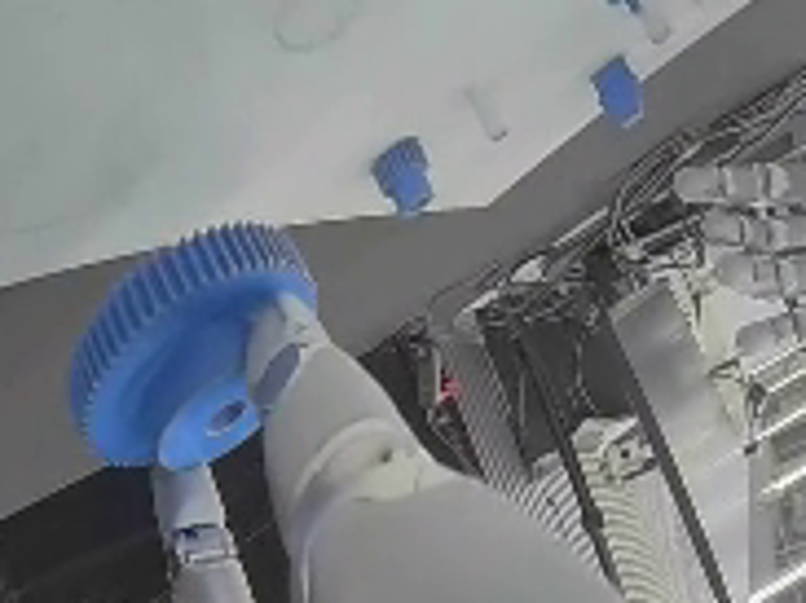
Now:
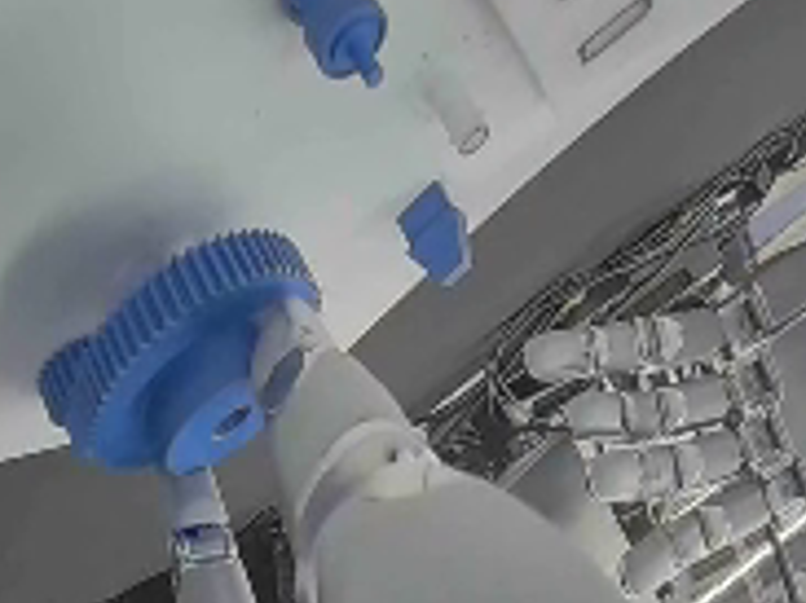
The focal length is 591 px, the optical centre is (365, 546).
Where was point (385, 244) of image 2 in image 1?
[578, 93]
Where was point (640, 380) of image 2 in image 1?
[756, 210]
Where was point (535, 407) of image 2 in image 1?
[649, 246]
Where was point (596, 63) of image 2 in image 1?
out of view
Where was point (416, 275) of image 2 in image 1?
[588, 118]
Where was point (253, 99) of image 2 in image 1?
[552, 2]
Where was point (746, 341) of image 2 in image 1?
out of view
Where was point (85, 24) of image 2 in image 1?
out of view
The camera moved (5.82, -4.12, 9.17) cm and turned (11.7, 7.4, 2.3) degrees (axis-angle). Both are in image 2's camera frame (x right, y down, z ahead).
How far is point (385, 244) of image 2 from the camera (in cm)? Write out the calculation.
Same point in image 1: (578, 93)
Lens distortion: too large to triangulate
Depth ≈ 20.5 cm
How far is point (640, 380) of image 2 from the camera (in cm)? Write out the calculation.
Same point in image 1: (756, 210)
Lens distortion: too large to triangulate
Depth ≈ 22.1 cm
